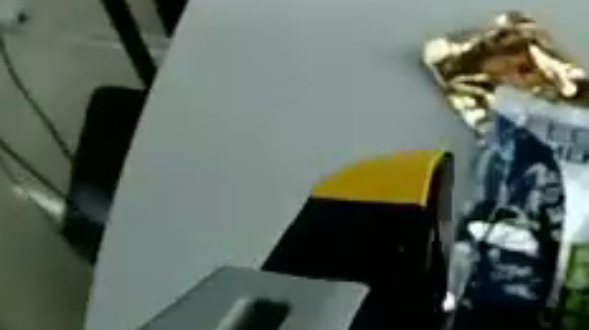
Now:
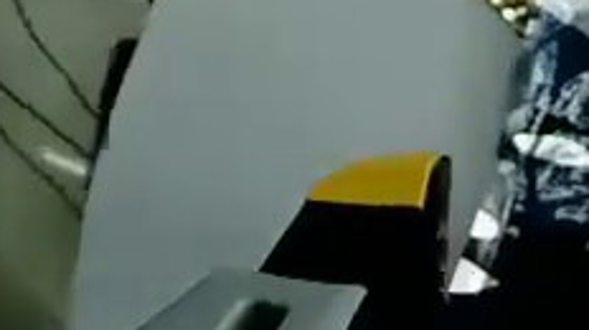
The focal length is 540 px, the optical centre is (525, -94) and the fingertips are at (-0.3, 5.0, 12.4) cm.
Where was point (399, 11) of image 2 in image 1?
[372, 112]
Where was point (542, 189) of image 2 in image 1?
[493, 269]
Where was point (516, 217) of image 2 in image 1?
[470, 292]
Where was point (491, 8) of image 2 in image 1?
[452, 111]
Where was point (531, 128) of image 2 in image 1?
[486, 216]
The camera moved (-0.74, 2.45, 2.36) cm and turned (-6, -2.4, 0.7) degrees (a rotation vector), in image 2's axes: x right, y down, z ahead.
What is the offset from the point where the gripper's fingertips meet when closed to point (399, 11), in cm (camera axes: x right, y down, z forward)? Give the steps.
In image 1: (372, 112)
Lens distortion: too large to triangulate
Estimated depth ≈ 19.0 cm
Right of the camera = (x - centre x) · depth / focal length = (399 - 525) · 19.0 / 540 = -4.4 cm
Down from the camera = (y - centre y) · depth / focal length = (11 - (-94)) · 19.0 / 540 = 3.7 cm
From the fingertips = (right, down, depth) - fingertips = (-4.4, 3.7, 19.0) - (-0.3, 5.0, 12.4) = (-4.1, -1.3, 6.6) cm
If I closed now, would that point be between the fingertips? no
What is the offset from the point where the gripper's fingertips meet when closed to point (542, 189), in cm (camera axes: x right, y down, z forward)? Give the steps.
In image 1: (493, 269)
Lens distortion: too large to triangulate
Estimated depth ≈ 14.3 cm
Right of the camera ≈ 0.5 cm
Down from the camera ≈ 8.3 cm
From the fingertips = (right, down, depth) - fingertips = (0.5, 8.3, 14.3) - (-0.3, 5.0, 12.4) = (0.8, 3.3, 1.9) cm
If I closed now, would that point be between the fingertips? no
